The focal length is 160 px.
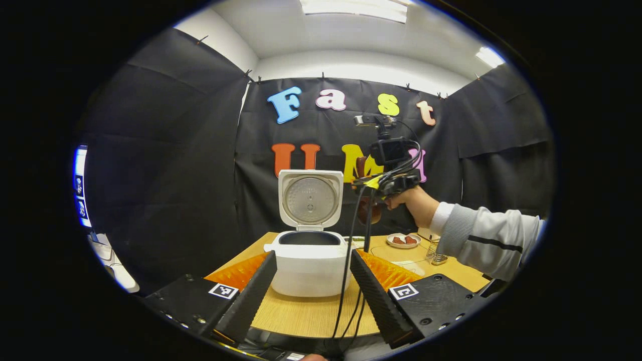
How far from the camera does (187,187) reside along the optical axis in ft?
1.860

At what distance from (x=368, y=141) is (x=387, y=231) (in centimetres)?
71.8

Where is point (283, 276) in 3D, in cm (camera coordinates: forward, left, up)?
(28.7, 7.9, -22.7)

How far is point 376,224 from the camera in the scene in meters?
1.008

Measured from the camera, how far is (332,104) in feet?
3.155

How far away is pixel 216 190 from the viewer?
2.473 ft

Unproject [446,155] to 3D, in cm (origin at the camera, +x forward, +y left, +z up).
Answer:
(89.0, -93.3, 24.2)

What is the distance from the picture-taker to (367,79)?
3.223 feet

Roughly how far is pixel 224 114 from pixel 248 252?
86.2cm

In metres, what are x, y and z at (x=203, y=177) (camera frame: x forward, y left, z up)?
(0.667, 0.597, 0.040)

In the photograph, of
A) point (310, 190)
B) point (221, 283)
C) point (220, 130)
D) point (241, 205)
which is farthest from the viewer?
point (241, 205)

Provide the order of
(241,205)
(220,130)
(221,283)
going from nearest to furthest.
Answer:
(221,283)
(220,130)
(241,205)

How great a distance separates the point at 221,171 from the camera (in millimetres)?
789

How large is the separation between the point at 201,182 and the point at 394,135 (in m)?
1.229

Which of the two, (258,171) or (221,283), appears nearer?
(221,283)

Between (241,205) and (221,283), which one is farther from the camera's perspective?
(241,205)

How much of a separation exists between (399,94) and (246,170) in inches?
51.05

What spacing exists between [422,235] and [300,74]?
4.946ft

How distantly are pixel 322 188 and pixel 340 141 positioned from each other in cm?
55.8

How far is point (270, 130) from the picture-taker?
950mm

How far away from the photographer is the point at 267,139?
0.947 m

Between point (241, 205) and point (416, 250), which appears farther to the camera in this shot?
point (241, 205)

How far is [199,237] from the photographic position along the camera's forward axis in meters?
0.609
